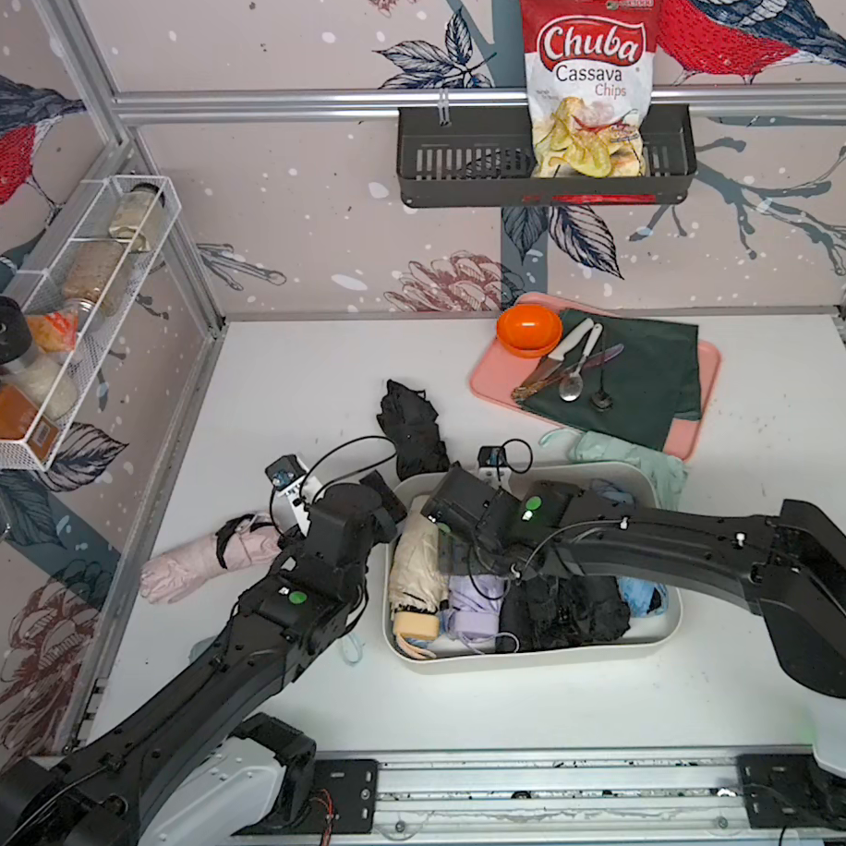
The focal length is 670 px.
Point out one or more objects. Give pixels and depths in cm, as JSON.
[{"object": "silver spoon", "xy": [572, 386], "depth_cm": 112.1}, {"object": "pink plastic tray", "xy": [559, 308], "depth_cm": 122.9}, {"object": "orange plastic bowl", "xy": [525, 330], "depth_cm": 116.6}, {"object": "white wire spice rack", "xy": [78, 299], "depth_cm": 76.5}, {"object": "gold handled knife", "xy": [548, 366], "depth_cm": 115.6}, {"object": "dark green cloth napkin", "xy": [630, 379], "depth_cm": 111.9}]
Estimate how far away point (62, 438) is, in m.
0.690
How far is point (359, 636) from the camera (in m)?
0.863
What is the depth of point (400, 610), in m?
0.812
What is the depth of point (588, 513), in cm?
59.2
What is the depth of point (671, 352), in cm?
115.8
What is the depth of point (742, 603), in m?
0.491
